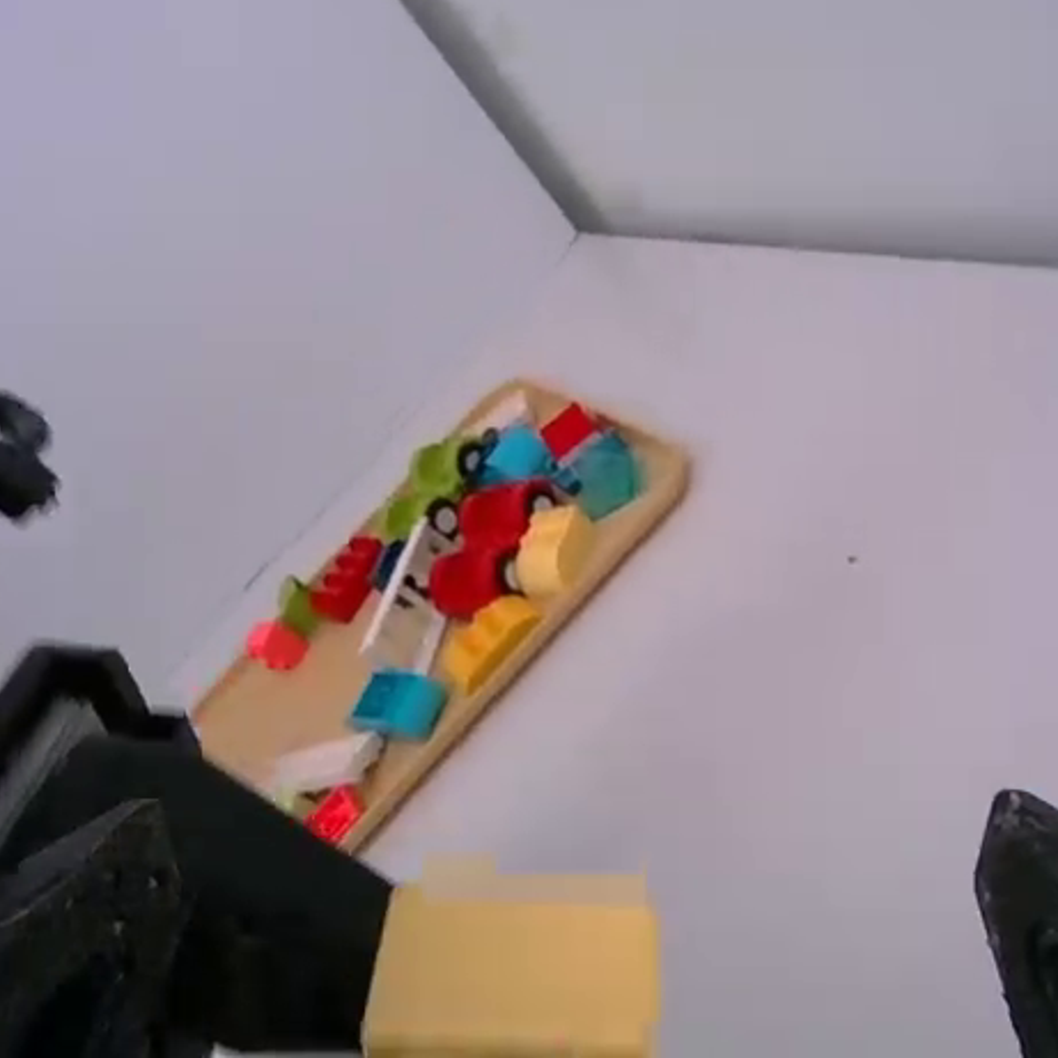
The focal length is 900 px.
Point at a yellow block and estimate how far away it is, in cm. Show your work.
Position in the image: (512, 967)
Opposite edges: (379, 958), (657, 958)
Span in the image = 657 - 379 = 278 px
True span ≈ 3.3 cm
Depth = focal length × true span / span in the image = 900 × 3.3 / 278 = 10.7 cm
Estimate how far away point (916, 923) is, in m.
0.282
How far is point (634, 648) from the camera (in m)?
0.444
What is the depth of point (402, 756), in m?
0.493
